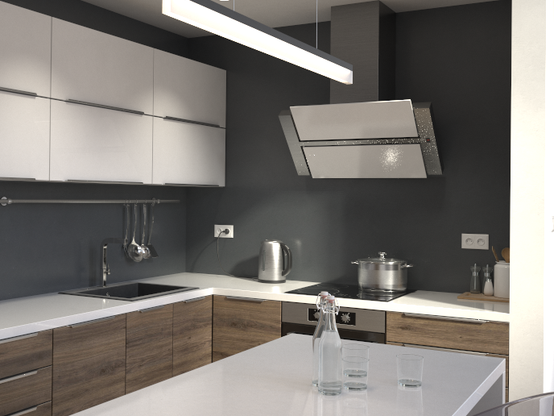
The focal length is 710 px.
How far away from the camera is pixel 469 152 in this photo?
412cm

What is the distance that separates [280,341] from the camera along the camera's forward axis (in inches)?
106

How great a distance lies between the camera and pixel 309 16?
4391 mm

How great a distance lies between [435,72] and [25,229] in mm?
2471

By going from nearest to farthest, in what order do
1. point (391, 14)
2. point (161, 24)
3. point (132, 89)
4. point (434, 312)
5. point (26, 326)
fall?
point (26, 326)
point (434, 312)
point (132, 89)
point (391, 14)
point (161, 24)

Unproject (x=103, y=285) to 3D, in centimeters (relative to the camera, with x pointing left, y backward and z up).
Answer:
(100, -407, -45)

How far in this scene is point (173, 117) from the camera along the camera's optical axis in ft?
14.0

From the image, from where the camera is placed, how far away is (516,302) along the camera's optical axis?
136 inches

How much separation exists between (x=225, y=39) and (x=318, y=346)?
327 centimetres

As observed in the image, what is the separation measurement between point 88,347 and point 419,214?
2.07 meters

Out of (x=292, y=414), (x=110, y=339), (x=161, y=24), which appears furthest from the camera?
(x=161, y=24)

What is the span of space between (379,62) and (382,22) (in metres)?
0.24

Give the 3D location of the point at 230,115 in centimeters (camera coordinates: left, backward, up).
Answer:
(32, -483, 63)

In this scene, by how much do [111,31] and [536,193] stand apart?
2.56 metres

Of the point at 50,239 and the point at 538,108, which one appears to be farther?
the point at 50,239

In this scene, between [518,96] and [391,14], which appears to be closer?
[518,96]

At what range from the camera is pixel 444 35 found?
4.18 metres

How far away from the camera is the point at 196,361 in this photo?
4.06 metres

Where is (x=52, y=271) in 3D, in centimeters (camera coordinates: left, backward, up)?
(123, -385, -35)

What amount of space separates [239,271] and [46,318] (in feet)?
6.24

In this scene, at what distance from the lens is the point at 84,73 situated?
358 cm

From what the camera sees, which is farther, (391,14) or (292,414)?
(391,14)

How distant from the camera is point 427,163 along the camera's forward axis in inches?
161
